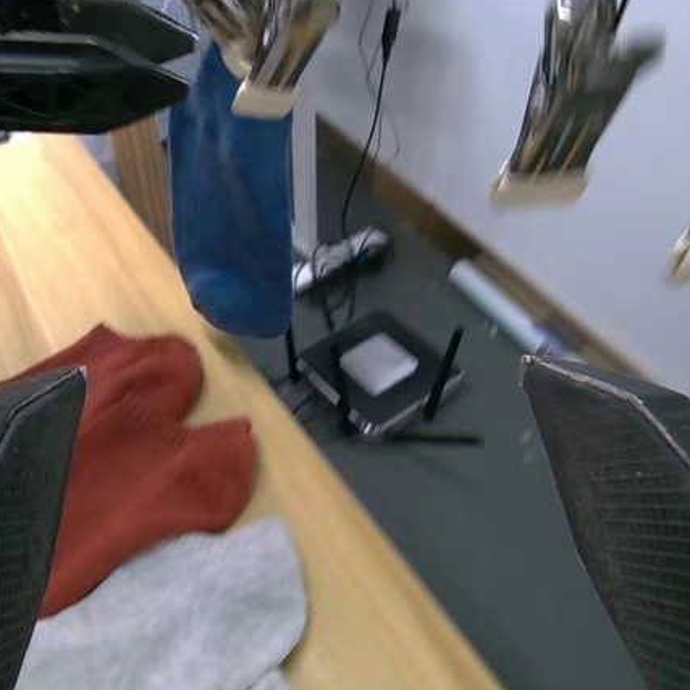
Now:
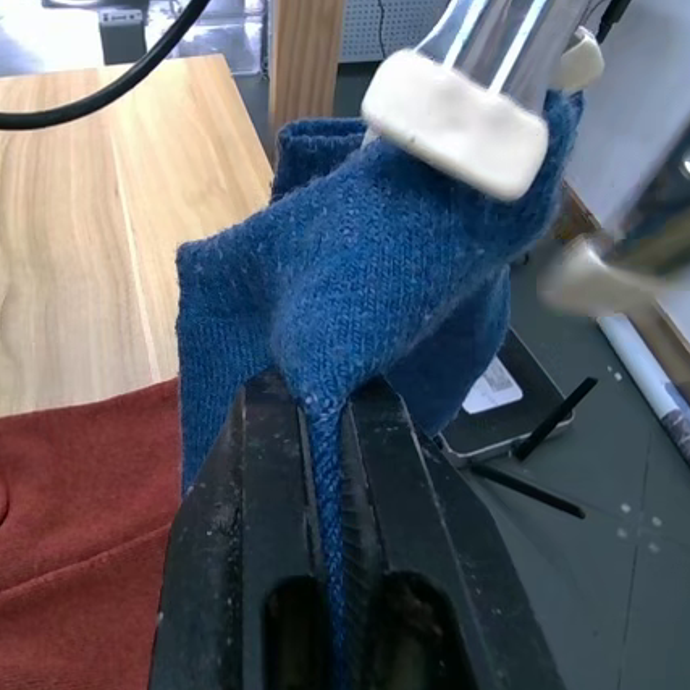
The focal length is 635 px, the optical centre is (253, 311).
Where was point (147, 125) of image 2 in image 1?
[15, 188]
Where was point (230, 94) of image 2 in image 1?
[78, 151]
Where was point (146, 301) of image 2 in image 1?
[39, 305]
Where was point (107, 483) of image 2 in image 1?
hidden
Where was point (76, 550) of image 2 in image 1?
hidden
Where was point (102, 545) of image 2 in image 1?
hidden
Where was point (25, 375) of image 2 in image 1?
out of view
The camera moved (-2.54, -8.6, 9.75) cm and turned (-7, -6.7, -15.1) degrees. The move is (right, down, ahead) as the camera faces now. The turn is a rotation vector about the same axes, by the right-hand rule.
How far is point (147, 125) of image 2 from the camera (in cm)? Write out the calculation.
Match in image 1: (15, 188)
Lens distortion: small
Without the rotation = (15, 188) rotated by (7, 6.7, 15.1) degrees = (139, 62)
Shift in y = 62 - 125 = -63 px
Pixels from centre = 62 - 311 = -249 px
Depth = (focal length * move down - pixels from centre * move ahead) / shift = (635 * (-8.6) - (-249) * 9.75) / (-63) = (-5461 - (-2427.75)) / (-63) = -3033.25 / (-63) = 48.1 cm
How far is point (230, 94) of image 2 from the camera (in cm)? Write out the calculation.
Match in image 1: (78, 151)
Lens distortion: small
Without the rotation = (78, 151) rotated by (7, 6.7, 15.1) degrees = (208, 39)
Shift in y = 39 - 94 = -55 px
Pixels from centre = 39 - 311 = -272 px
Depth = (focal length * move down - pixels from centre * move ahead) / shift = (635 * (-8.6) - (-272) * 9.75) / (-55) = (-5461 - (-2652)) / (-55) = -2809 / (-55) = 51.1 cm
